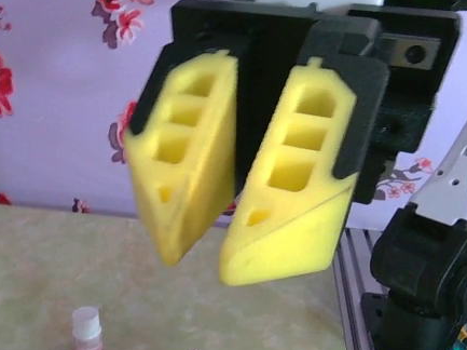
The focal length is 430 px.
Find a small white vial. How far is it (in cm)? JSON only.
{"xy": [87, 333], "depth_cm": 41.2}
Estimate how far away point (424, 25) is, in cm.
13.1
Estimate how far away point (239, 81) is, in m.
0.14
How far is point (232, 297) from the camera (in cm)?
53.5
